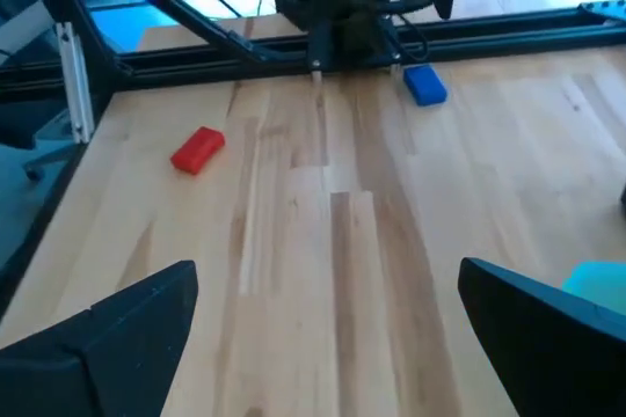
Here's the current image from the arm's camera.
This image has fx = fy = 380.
**Question:** If the frame stays fixed, which way must the picture move to put the red block at (198, 151) in the centre, right or left?
**Answer:** right

**Question:** Which direction, right or left, would you tug the blue block at (424, 85) to get it nearer the middle of the image?
**Answer:** left

**Question:** A graduated filter darkens the photo progressively toward its top edge. Which of the red block at (198, 151) or the blue block at (424, 85) gets darkened more?
**Answer:** the blue block

**Question:** Of the two ends of the x-interval covering the red block at (198, 151) and the blue block at (424, 85), which, left or right, is set by the red block at (198, 151)?
**Answer:** left

**Question:** The teal tray at (618, 282) would fall on which page of a book spread, right or left, if the image is printed mirrored?
**Answer:** left

